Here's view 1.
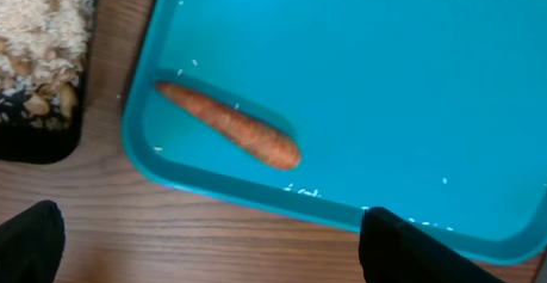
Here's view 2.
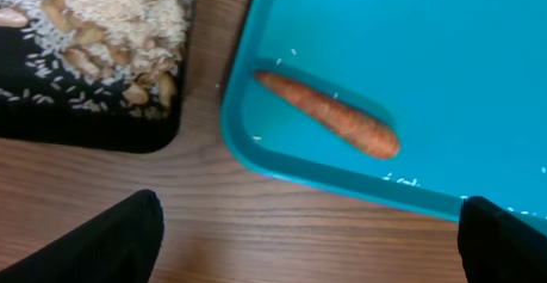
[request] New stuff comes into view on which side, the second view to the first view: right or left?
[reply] right
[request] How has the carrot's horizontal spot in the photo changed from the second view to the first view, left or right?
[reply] left
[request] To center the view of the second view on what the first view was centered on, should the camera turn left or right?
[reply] right
